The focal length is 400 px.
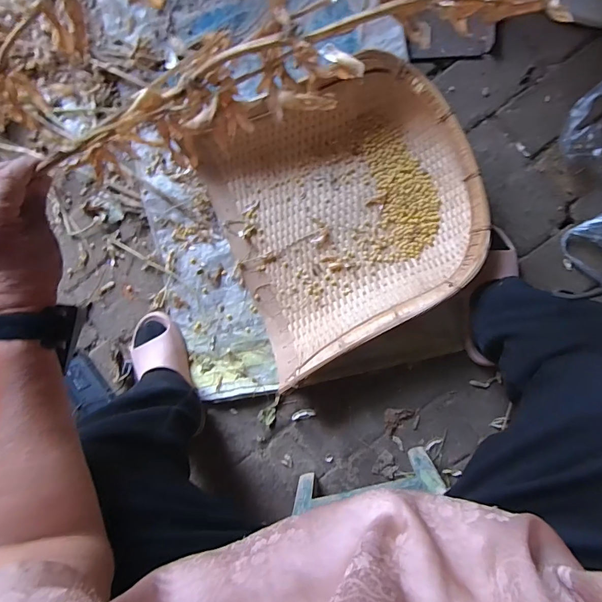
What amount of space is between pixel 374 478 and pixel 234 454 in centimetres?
27.1

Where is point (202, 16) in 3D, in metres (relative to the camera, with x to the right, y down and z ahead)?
(-0.182, -0.526, 0.761)

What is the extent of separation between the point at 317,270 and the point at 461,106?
38.8cm

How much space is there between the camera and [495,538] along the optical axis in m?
0.23

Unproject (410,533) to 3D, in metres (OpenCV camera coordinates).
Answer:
(0.068, 0.145, 0.249)

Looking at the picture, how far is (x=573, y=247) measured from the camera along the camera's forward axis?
69.8 centimetres

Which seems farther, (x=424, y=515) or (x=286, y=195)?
(x=286, y=195)

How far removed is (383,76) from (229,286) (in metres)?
0.45

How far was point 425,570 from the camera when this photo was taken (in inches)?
8.76

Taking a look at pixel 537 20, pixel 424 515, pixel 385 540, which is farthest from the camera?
pixel 537 20

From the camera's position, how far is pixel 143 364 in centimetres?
76.4

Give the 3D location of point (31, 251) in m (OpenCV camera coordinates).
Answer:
(-0.219, -0.040, 0.333)

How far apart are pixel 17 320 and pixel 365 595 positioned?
0.32 meters

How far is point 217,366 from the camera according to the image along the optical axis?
774 millimetres

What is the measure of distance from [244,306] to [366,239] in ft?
0.85

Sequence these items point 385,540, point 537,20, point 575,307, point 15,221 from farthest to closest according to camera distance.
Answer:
point 537,20 → point 575,307 → point 15,221 → point 385,540

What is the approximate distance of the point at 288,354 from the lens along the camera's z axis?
2.384ft

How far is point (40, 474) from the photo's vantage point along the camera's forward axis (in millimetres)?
306

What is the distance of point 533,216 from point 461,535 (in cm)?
62.6

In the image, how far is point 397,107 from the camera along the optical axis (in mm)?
698

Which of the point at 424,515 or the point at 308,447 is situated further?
the point at 308,447

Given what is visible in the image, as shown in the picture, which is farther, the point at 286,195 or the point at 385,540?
the point at 286,195

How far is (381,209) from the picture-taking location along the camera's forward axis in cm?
72.8
